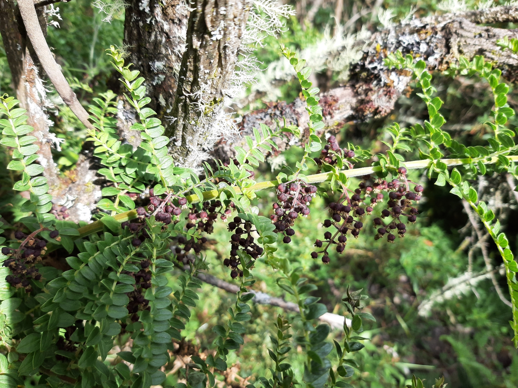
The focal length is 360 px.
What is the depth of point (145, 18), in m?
0.366
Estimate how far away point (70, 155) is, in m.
0.496
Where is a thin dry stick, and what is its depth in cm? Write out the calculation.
Location: (272, 300)
Endpoints: (196, 275), (349, 325)
Apparent span = √((349 − 196)² + (325 − 275)²) = 161 px
True span ≈ 26.0 cm
Distance from the camera = focal length × true span ÷ apparent span = 360 × 26.0 ÷ 161 = 58.1 cm
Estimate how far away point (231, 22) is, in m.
0.287
